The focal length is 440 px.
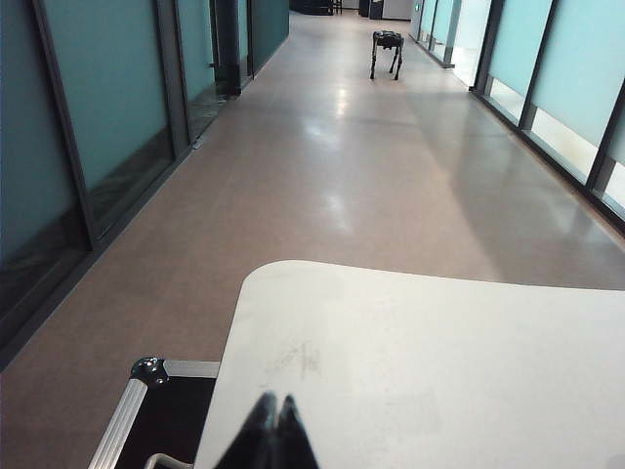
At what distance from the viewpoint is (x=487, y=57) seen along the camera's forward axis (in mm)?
3867

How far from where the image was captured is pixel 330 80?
430.9 cm

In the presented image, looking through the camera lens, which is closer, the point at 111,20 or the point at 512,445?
the point at 512,445

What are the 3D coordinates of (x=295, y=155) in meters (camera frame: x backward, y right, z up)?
(-2.635, -0.151, 0.476)

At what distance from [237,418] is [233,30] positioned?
3.55 metres

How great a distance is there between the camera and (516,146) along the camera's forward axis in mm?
2995

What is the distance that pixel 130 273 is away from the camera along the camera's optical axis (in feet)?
5.26

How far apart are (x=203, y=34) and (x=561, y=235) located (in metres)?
2.36

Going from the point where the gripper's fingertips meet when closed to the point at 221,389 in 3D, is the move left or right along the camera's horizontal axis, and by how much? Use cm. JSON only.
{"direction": "left", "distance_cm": 5.6}

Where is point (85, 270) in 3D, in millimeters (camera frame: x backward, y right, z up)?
(-1591, -840, -123)

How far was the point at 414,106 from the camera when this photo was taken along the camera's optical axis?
3.72 m

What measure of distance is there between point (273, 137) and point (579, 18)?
1.90 m

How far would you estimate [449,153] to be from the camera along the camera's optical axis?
2.79 m

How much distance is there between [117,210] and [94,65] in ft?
1.82

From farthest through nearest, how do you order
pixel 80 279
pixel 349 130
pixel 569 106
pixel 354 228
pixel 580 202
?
1. pixel 349 130
2. pixel 569 106
3. pixel 580 202
4. pixel 354 228
5. pixel 80 279

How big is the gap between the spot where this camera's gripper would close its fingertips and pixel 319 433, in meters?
0.19

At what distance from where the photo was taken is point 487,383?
310 millimetres

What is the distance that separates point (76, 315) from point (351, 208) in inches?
47.28

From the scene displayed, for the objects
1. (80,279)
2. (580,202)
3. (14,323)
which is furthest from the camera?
(580,202)

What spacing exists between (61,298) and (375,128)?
2.31 metres

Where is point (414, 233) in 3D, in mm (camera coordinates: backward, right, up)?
(-1924, 408, 12)

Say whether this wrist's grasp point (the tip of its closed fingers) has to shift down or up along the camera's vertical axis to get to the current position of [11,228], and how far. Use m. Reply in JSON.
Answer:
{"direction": "up", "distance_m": 0.060}

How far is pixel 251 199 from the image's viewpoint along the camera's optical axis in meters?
2.13

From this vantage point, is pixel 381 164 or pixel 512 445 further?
pixel 381 164

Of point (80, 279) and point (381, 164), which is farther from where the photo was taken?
point (381, 164)

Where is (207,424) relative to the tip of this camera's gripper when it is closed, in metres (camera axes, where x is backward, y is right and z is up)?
(-0.176, -0.059, -0.077)

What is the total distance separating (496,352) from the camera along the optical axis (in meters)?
0.34
